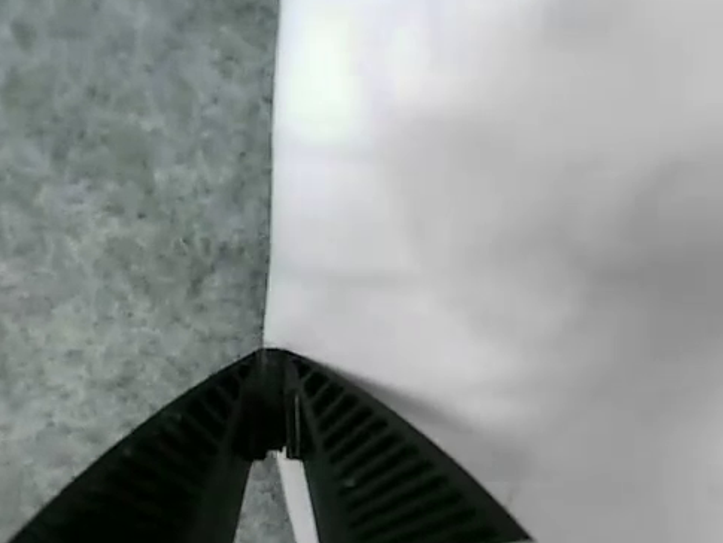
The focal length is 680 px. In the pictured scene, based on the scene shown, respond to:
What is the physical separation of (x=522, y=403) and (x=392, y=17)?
0.073 metres

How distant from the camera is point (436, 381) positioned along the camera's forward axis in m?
0.127

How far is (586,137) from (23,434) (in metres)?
0.113

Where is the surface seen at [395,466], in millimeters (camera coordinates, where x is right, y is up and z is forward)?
(5, -28, 98)

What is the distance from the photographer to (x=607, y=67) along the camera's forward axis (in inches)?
4.33

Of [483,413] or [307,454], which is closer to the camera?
[307,454]

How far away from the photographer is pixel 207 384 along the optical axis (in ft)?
0.383

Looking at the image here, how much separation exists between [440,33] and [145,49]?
4.6cm

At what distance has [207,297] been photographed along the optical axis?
0.118 m

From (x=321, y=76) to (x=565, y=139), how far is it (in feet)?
0.134

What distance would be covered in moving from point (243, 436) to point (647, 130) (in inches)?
3.24

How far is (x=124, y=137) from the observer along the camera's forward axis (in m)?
0.108

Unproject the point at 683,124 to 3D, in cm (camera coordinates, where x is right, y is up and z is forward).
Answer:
(5.2, 2.4, 11.4)

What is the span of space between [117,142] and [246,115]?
0.022 metres

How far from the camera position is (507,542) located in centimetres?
8.4

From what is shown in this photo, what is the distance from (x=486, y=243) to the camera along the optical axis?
0.118 metres

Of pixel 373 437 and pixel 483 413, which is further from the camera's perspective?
pixel 483 413

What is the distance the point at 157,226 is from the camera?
11.3 cm

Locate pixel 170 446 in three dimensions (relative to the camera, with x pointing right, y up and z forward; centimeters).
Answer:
(-2.9, -2.6, 10.0)

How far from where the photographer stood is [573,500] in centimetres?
13.8
